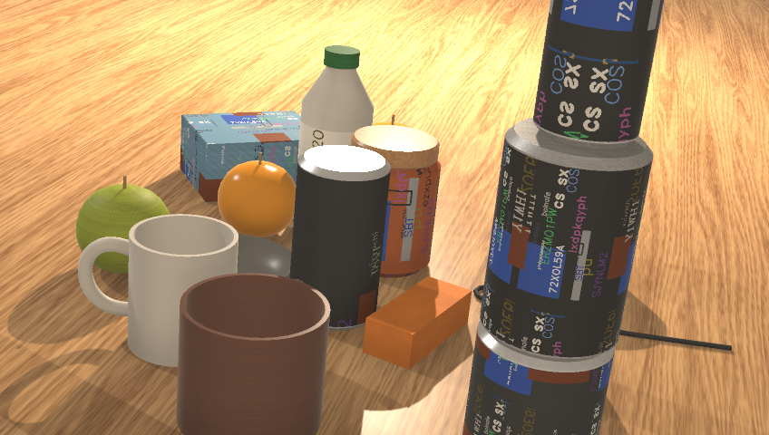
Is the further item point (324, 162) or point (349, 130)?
point (349, 130)

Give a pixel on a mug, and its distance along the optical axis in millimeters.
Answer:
(161, 275), 732 millimeters

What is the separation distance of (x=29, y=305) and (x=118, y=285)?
0.070 metres

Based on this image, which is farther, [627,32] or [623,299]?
[623,299]

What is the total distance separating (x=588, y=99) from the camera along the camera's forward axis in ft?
1.772

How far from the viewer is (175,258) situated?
72.6 centimetres

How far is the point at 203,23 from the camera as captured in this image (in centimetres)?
169.2

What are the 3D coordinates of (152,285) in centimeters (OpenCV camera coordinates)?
(-15.0, 4.4, 73.7)

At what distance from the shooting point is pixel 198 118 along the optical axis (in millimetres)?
1079

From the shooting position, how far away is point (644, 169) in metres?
0.552

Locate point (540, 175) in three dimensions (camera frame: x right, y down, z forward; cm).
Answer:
(7.5, -2.0, 54.6)

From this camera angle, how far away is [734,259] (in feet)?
3.359

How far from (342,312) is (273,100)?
58.5 centimetres

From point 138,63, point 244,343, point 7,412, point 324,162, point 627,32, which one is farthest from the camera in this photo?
point 138,63

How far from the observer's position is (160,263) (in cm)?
72.9

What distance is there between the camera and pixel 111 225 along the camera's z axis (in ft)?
2.760

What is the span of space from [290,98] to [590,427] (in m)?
0.834

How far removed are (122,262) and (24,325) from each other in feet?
0.302
